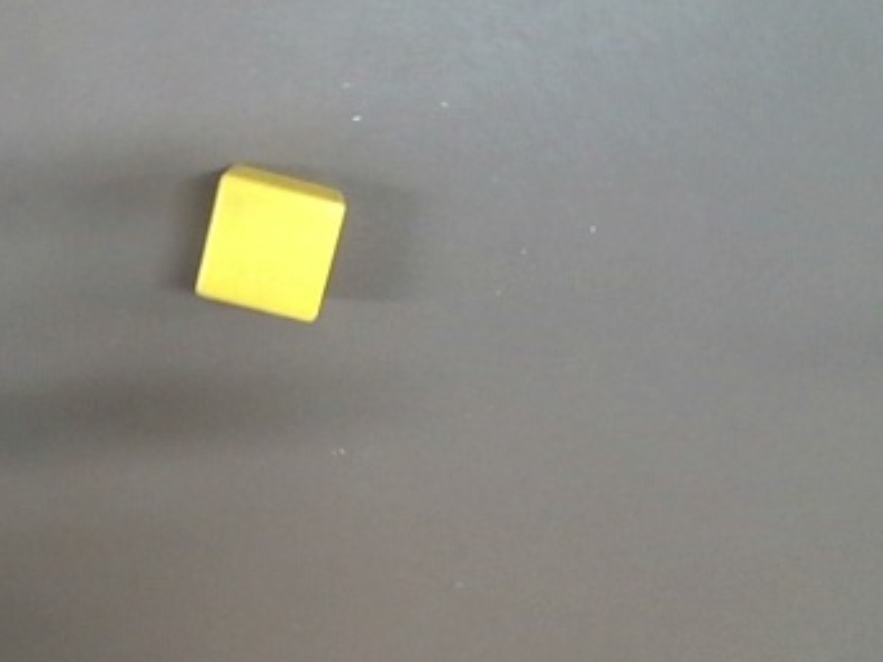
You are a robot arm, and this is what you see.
1. Hey, how wide's the yellow block in mm? Reply in plain English.
The span of the yellow block from edge to edge is 50 mm.
